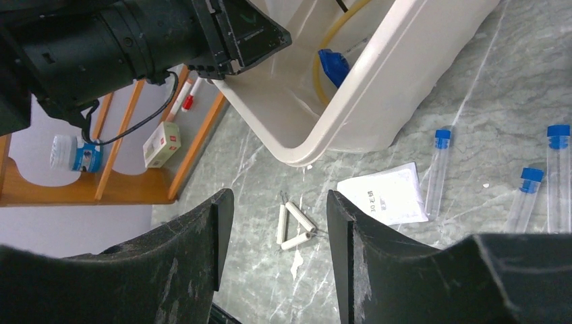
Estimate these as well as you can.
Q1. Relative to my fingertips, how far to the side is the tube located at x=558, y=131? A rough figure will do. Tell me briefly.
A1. Roughly 21 cm right for the tube located at x=558, y=131.

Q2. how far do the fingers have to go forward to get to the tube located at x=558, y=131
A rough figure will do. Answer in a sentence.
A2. It's 8 cm.

